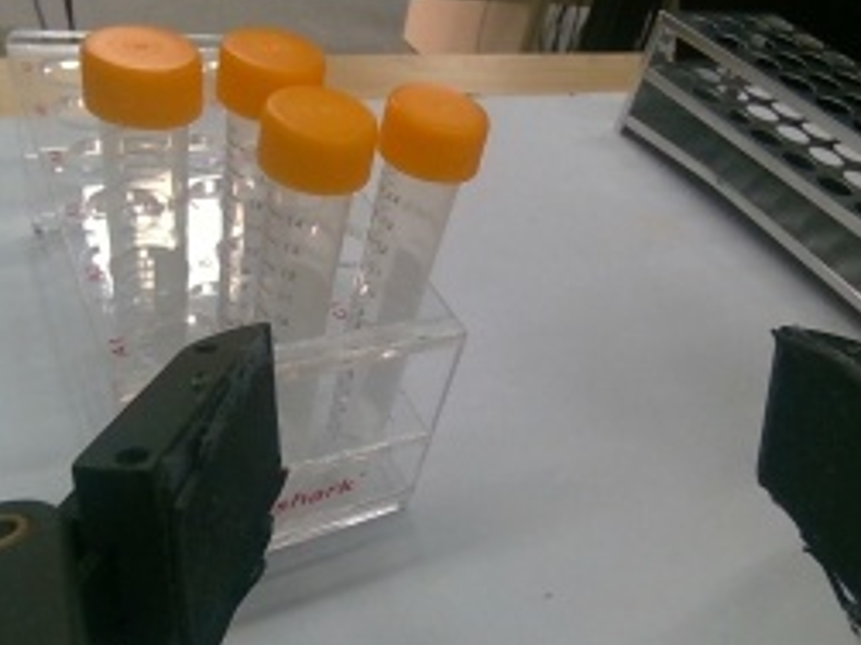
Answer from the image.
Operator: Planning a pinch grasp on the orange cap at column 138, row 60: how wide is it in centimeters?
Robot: 2.0
